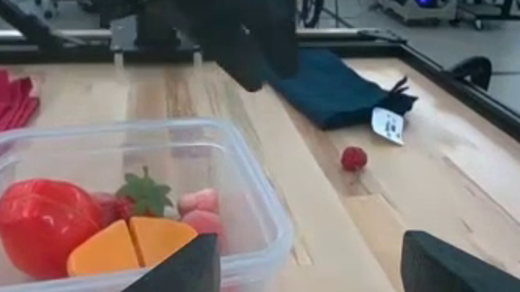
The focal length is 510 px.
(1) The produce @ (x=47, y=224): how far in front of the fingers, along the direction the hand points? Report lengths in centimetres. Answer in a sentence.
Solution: Along where the gripper points, the separation between its tips and the produce @ (x=47, y=224) is 16.1 cm.
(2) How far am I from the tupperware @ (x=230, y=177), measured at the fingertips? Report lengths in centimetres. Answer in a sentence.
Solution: Right now, the tupperware @ (x=230, y=177) is 23.5 cm from the gripper tips.
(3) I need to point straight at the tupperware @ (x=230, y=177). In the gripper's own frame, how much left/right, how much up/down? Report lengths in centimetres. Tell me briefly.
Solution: Shift 3.4 cm to the left and 7.3 cm down.
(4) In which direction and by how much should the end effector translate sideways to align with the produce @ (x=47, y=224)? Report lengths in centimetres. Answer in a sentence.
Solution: To line the gripper up with the produce @ (x=47, y=224), it needs to move 13.4 cm to the left.
